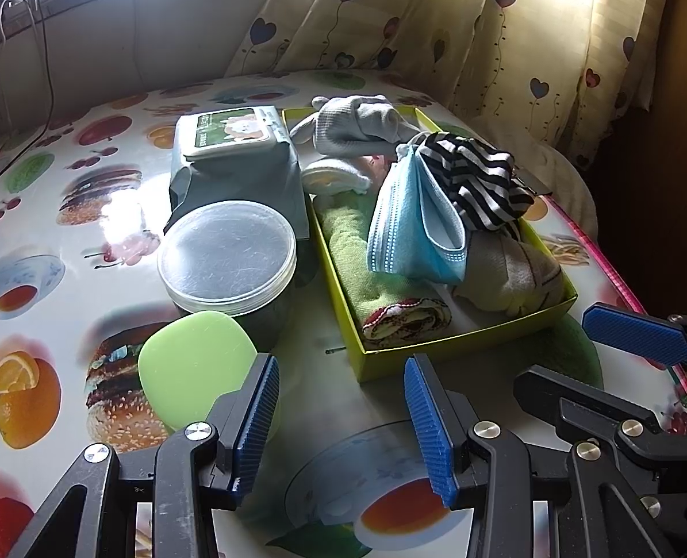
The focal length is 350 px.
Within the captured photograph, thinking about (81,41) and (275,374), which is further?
(81,41)

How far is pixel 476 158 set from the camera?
0.189 metres

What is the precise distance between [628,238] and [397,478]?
0.955 m

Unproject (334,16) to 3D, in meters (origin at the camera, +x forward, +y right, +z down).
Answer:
(0.449, -0.012, -0.418)

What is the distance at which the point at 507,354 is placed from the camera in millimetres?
204

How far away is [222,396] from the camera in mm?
96

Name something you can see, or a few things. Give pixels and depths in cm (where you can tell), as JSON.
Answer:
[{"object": "black-and-white striped cloth", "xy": [479, 176], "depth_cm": 19.0}, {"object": "green soap dish", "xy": [196, 371], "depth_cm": 12.1}, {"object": "clear-lidded jar", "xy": [226, 256]}, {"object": "blue face mask", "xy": [412, 221], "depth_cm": 18.2}, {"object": "rolled cream cloth", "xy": [513, 273], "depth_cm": 19.0}, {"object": "rolled green towel", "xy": [376, 290], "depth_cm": 18.4}]

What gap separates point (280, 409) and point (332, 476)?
0.044 metres

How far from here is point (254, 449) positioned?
83 millimetres

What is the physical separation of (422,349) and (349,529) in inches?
3.79

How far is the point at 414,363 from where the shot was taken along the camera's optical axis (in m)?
0.113

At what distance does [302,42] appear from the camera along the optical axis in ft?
1.612

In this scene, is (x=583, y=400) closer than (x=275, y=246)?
Yes

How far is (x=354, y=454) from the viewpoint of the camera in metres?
0.161

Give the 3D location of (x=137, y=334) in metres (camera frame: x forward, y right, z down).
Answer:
(0.193, -0.129, 0.035)

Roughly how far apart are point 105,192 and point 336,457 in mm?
312

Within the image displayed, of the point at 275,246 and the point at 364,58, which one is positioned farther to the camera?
the point at 364,58

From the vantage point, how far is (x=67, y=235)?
0.791 feet
